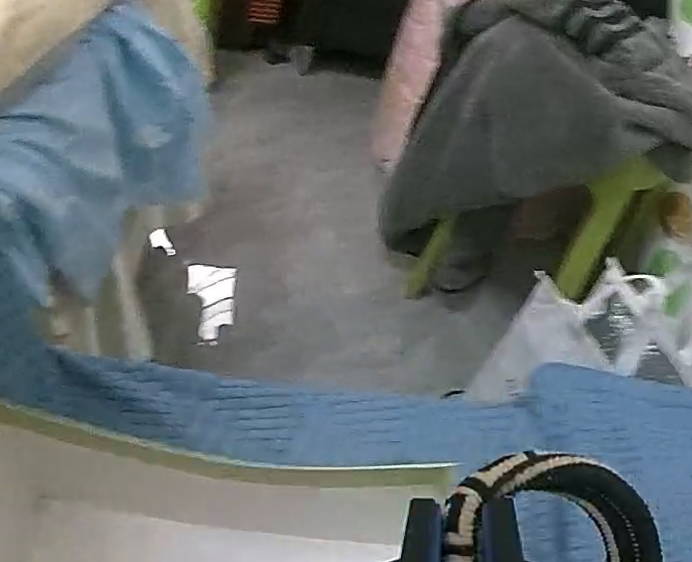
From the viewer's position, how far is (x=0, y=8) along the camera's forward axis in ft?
1.07

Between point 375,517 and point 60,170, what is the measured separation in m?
0.32

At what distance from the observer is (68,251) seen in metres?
0.44

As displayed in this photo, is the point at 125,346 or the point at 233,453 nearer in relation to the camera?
the point at 233,453

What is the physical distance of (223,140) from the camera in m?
1.31

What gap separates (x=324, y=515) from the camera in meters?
0.30

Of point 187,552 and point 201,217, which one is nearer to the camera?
point 187,552

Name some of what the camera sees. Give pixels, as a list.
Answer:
- bangle (567, 511)

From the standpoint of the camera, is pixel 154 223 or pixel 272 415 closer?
pixel 272 415

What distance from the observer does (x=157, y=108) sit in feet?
1.89

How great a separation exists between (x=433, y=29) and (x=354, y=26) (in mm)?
480

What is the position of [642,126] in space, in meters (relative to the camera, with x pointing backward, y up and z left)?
(-0.657, 0.191, -0.338)

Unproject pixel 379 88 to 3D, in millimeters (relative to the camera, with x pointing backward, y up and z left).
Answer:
(-1575, 506, -73)

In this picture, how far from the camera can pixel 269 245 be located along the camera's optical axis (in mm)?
1112

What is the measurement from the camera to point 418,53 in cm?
109.5

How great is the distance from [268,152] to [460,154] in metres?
0.57

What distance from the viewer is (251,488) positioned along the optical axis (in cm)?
28.0

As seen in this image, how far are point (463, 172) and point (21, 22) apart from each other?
63.1 centimetres
